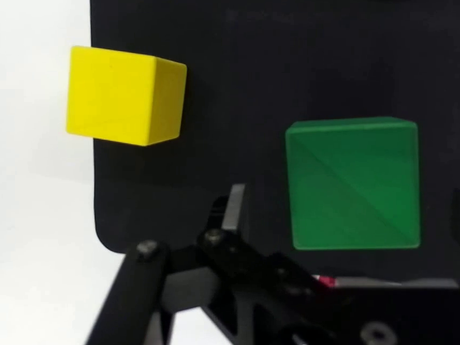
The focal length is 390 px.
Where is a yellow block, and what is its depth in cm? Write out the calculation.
Position in the image: (127, 85)
Opposite edges: (68, 90), (182, 105)
Size in the image = √((182 - 68)² + (105 - 90)²) = 115 px
Actual size ≈ 6.5 cm
Depth = focal length · actual size / size in the image = 390 · 6.5 / 115 = 22.0 cm
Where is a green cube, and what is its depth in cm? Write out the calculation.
Position in the image: (351, 156)
Opposite edges: (288, 186), (418, 181)
Size in the image = √((418 - 288)² + (186 - 181)²) = 130 px
Actual size ≈ 5.0 cm
Depth = focal length · actual size / size in the image = 390 · 5.0 / 130 = 15.0 cm
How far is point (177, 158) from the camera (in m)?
0.270
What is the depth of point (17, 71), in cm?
27.7
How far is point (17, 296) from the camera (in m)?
0.303
